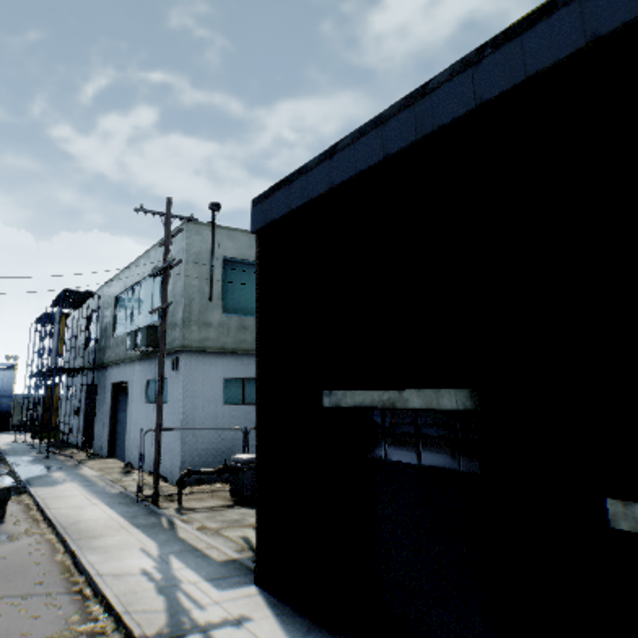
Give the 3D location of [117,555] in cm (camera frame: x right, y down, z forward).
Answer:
(-419, 483, 1061)

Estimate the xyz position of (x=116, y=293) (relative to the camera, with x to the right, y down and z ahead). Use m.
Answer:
(-11.53, -1.42, 27.95)

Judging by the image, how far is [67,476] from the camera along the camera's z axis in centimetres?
2063

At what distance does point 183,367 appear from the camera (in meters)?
19.2

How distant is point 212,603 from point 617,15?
8926 millimetres

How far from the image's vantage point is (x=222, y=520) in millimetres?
14163

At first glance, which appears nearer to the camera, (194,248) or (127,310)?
(194,248)

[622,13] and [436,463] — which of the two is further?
[436,463]

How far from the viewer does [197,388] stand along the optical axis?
63.8 feet

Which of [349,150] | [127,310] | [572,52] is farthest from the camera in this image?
[127,310]

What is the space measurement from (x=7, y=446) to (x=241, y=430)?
22249mm

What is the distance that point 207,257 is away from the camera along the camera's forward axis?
20.1 m

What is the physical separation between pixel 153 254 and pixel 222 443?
9093mm

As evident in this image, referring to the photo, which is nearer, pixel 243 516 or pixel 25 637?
pixel 25 637

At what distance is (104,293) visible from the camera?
3028cm

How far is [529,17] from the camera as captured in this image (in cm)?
565

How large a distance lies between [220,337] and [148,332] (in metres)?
3.09

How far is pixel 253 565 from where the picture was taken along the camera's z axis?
1048 centimetres

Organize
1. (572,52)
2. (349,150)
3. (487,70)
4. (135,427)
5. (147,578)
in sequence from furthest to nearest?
(135,427) → (147,578) → (349,150) → (487,70) → (572,52)

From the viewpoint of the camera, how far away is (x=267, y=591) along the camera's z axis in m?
9.11

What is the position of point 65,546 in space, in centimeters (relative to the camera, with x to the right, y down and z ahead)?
(-579, 512, 1153)

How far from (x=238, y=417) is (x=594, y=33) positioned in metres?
18.3

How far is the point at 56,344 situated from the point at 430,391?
26716 millimetres
